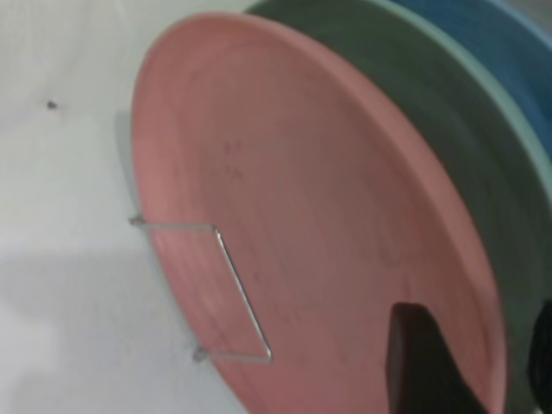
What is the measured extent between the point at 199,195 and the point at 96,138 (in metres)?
0.072

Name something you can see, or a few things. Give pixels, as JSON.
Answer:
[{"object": "green plate", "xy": [482, 155]}]

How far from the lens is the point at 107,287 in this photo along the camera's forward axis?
0.286 metres

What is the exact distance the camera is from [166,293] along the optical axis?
300 millimetres

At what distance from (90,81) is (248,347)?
16.9cm

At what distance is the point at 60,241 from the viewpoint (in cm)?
27.8

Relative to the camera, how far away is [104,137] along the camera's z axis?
29.4 centimetres

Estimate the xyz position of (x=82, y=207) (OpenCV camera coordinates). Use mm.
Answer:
(-102, -2, 285)

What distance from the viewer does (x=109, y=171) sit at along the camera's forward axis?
0.961 ft

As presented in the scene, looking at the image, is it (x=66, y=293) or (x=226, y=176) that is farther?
(x=66, y=293)

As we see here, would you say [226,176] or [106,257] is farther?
[106,257]

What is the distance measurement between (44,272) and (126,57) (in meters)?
0.129

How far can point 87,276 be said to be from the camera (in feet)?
0.927

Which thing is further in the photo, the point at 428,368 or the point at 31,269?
the point at 31,269

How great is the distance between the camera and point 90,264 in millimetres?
284

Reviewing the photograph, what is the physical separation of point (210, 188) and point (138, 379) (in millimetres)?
115

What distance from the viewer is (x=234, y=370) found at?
28.3cm

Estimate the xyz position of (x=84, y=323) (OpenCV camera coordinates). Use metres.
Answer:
(-0.099, 0.060, 0.280)
